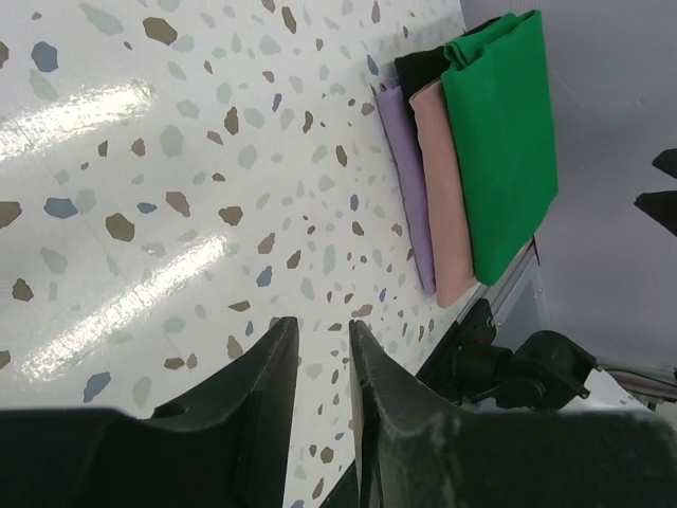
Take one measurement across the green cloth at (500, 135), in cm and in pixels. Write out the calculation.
Real size ~ 24.6 cm
Edge pixels: (488, 25), (514, 255)
Size in the image = sqrt((514 - 488)**2 + (255 - 25)**2) = 231 px
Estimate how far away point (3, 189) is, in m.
0.212
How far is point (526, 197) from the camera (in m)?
0.461
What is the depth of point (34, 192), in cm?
22.1
